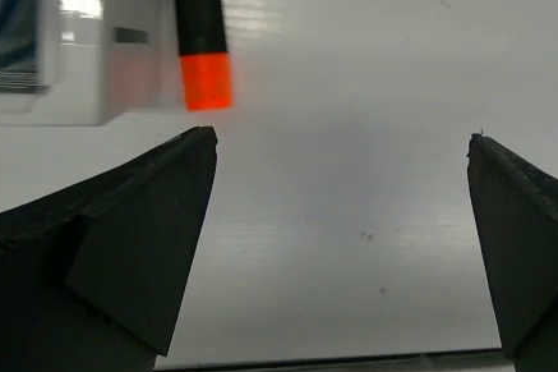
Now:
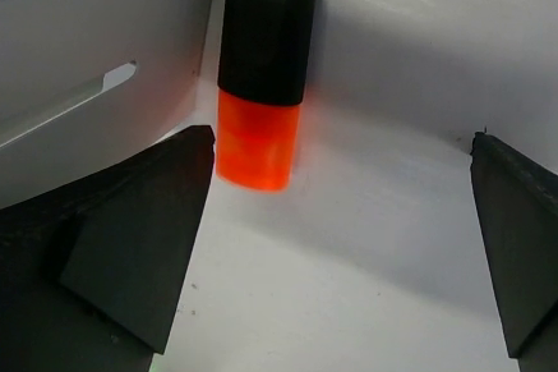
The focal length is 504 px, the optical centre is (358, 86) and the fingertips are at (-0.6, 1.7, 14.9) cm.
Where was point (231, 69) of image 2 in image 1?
[186, 40]
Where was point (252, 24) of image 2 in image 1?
[194, 14]
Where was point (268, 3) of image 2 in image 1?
[201, 3]
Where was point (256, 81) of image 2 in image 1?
[202, 43]
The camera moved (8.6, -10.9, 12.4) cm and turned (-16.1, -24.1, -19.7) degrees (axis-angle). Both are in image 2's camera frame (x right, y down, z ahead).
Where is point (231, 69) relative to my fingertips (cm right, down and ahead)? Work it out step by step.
In image 1: (186, 40)
Lens distortion: small
With the camera's turn undone = (186, 40) rotated by (16.1, 24.1, 19.7) degrees = (449, -126)
Shift in x = 449 − 231 = 218 px
Pixels from centre = 449 − 358 = 91 px
Depth = (focal length × move right − pixels from centre × move ahead) / shift = (504 × 8.6 − 91 × 12.4) / 218 = (4334.4 − 1128.4) / 218 = 3206 / 218 = 14.7 cm
Right of the camera = (x − centre x) × depth / focal length = (231 − 358) × 14.7 / 504 = -3.7 cm
Down from the camera = (y − centre y) × depth / focal length = (69 − 86) × 14.7 / 504 = -0.5 cm
From the fingertips = (right, down, depth) − fingertips = (-3.7, -0.5, 14.7) − (-0.6, 1.7, 14.9) = (-3.1, -2.2, -0.2) cm
Would the fingertips close on that exact spot? maybe
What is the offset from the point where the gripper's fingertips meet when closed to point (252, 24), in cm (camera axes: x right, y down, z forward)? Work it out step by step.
In image 1: (194, 14)
Lens distortion: small
With the camera's turn undone = (194, 14) rotated by (16.1, 24.1, 19.7) degrees = (465, -153)
Shift in x = 465 − 252 = 213 px
Pixels from centre = 465 − 358 = 107 px
Depth = (focal length × move right − pixels from centre × move ahead) / shift = (504 × 8.6 − 107 × 12.4) / 213 = (4334.4 − 1326.8) / 213 = 3007.6 / 213 = 14.1 cm
Right of the camera = (x − centre x) × depth / focal length = (252 − 358) × 14.1 / 504 = -3.0 cm
Down from the camera = (y − centre y) × depth / focal length = (24 − 86) × 14.1 / 504 = -1.7 cm
From the fingertips = (right, down, depth) − fingertips = (-3.0, -1.7, 14.1) − (-0.6, 1.7, 14.9) = (-2.4, -3.4, -0.8) cm
Would the fingertips close on that exact spot? no
